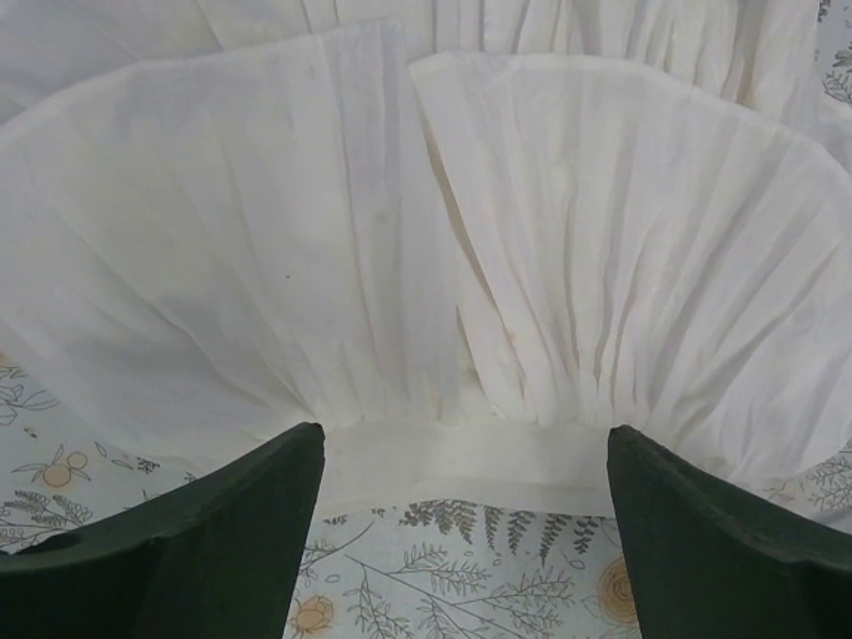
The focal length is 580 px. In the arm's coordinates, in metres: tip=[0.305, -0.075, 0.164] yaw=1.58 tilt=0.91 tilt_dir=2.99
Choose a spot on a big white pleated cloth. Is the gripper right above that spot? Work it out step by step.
Big white pleated cloth: pixel (471, 262)
Where the gripper would land: (417, 408)
Offset right in the picture ~ 0.024 m
Offset up in the picture ~ 0.065 m
Picture right, in the arm's axes = (cos(yaw), sin(yaw)) = (cos(1.58), sin(1.58)) = (-0.009, 1.000)
Picture up, in the arm's axes = (-sin(yaw), cos(yaw)) = (-1.000, -0.009)
Move = offset right * picture right + offset up * picture up = 0.024 * (-0.009, 1.000) + 0.065 * (-1.000, -0.009) = (-0.065, 0.023) m
New position = tip + move = (0.305, -0.075) + (-0.065, 0.023) = (0.240, -0.052) m
Distance to move = sqrt((-0.065)**2 + 0.023**2) = 0.069 m
Lined up (within 0.02 m)? 0.069 >= 0.02, so no
